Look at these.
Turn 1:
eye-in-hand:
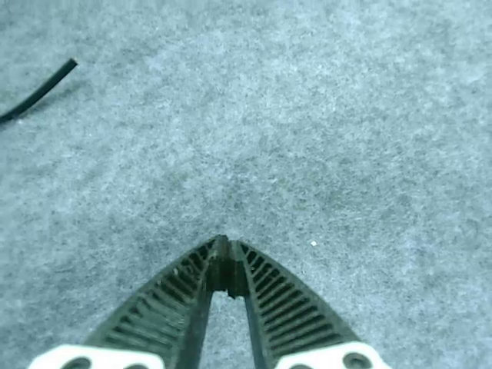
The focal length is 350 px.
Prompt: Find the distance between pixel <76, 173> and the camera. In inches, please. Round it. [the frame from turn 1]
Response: Roughly 6 inches

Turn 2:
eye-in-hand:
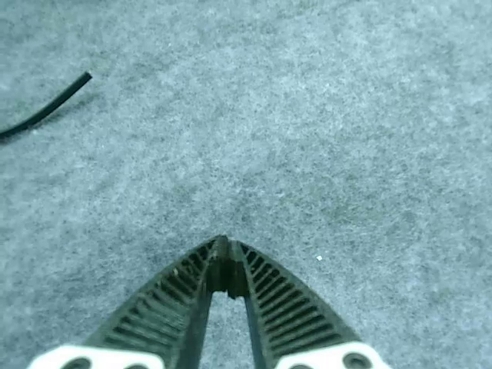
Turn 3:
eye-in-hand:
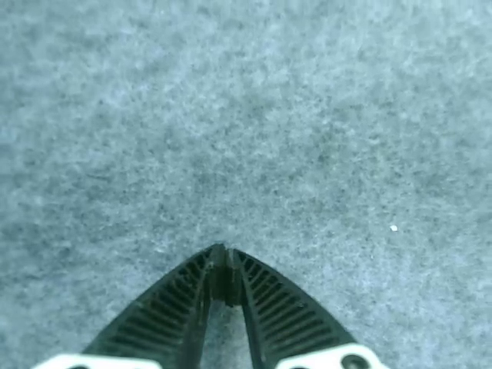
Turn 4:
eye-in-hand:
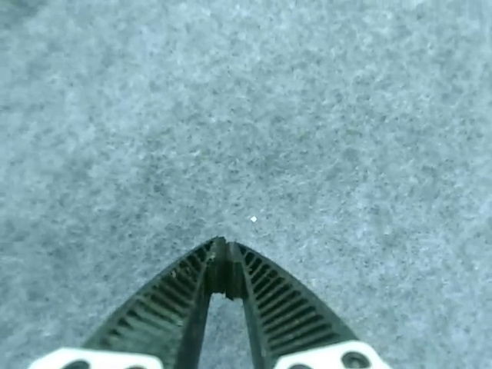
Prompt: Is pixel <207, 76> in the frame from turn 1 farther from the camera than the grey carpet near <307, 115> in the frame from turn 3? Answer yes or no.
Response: Yes

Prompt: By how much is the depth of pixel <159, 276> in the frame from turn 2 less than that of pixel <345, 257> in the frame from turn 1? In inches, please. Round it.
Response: 2 inches

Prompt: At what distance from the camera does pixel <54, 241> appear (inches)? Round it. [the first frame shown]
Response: Roughly 6 inches

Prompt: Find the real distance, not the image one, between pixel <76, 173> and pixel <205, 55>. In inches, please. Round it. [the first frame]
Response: Roughly 3 inches

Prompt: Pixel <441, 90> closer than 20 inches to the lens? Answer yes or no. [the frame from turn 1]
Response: Yes

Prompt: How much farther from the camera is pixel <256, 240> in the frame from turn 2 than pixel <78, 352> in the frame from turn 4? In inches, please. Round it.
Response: 3 inches

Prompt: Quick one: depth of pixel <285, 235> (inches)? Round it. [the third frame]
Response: Roughly 5 inches

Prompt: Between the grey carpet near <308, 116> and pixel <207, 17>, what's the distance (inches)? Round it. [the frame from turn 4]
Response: Roughly 2 inches

